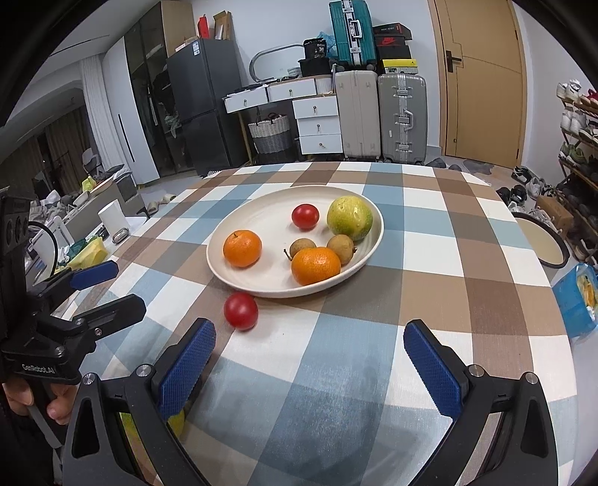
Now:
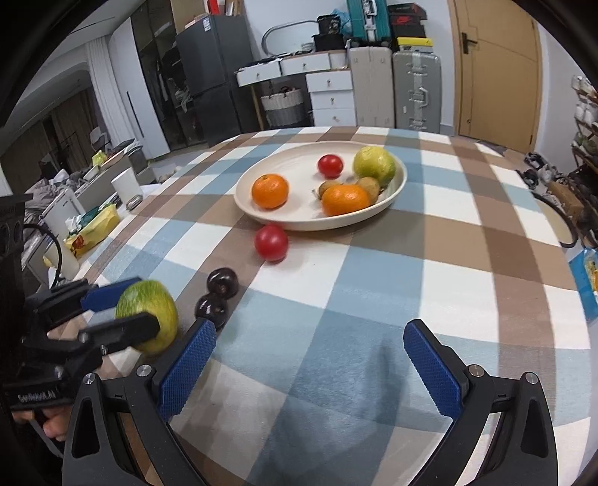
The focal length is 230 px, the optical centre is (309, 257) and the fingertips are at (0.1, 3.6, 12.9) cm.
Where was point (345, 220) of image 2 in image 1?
[315, 287]
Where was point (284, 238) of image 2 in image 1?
[253, 307]
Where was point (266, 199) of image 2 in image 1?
[238, 258]
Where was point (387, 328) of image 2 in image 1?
[357, 404]
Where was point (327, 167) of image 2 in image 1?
[301, 219]
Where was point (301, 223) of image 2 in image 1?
[270, 293]
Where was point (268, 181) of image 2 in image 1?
[239, 239]
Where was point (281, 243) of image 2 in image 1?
[250, 313]
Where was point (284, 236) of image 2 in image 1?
[253, 305]
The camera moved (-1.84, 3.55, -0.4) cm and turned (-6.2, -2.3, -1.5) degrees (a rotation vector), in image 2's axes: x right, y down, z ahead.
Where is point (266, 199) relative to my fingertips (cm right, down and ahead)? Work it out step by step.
Match in image 1: (238, 258)
Lens distortion: too large to triangulate
Depth by eye ~ 23.2 cm
Right of the camera ~ -4.5 cm
Down from the camera ~ -6.1 cm
Offset = (right, down, depth) - fingertips = (-4.5, -6.1, 23.2) - (0.1, 3.6, 12.9) = (-4.6, -9.7, 10.3) cm
Between the fingers? no
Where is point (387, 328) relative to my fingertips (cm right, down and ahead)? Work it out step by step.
Match in image 1: (357, 404)
Lens distortion: too large to triangulate
Depth by eye ~ 13.6 cm
Right of the camera ~ 5.0 cm
Down from the camera ~ 4.5 cm
Offset = (right, down, depth) - fingertips = (5.0, 4.5, 13.6) - (0.1, 3.6, 12.9) = (4.9, 0.9, 0.7) cm
Between the fingers? maybe
